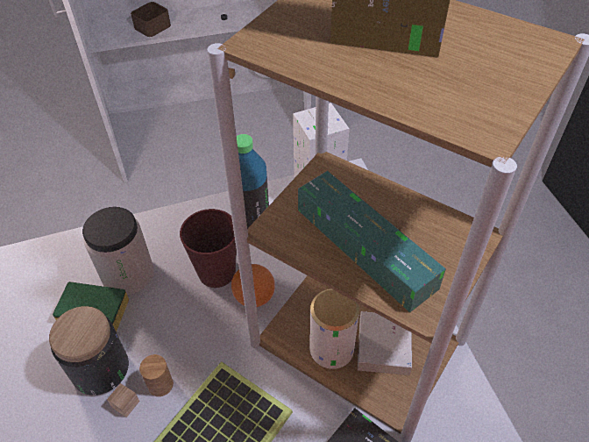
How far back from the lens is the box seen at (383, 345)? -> 34.7 inches
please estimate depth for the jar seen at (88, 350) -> 31.1 inches
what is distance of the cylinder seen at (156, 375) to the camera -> 32.6 inches
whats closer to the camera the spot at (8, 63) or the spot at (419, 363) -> the spot at (419, 363)
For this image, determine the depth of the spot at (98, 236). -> 35.2 inches
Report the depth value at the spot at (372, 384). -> 34.3 inches
